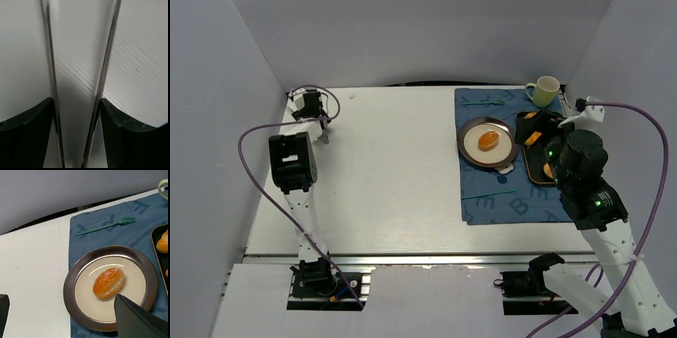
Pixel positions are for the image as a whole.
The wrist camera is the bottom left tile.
the small round golden-orange glossy bun seen at (x=108, y=282) or the round dark-rimmed plate seen at (x=75, y=273) farther away = the round dark-rimmed plate
max dimension of the small round golden-orange glossy bun seen at (x=108, y=282) = 85 mm
object width the small round golden-orange glossy bun seen at (x=108, y=282) = 57 mm
